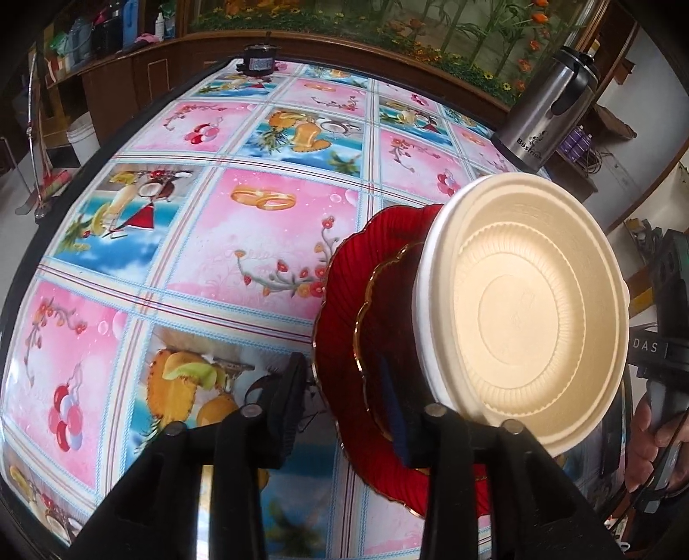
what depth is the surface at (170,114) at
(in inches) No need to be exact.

9 in.

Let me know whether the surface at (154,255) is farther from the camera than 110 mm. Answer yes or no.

Yes.

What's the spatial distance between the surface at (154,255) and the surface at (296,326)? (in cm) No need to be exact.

12 cm.

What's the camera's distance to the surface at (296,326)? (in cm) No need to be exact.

16 cm.

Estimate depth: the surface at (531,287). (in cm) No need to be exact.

14 cm.

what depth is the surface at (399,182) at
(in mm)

256 mm.

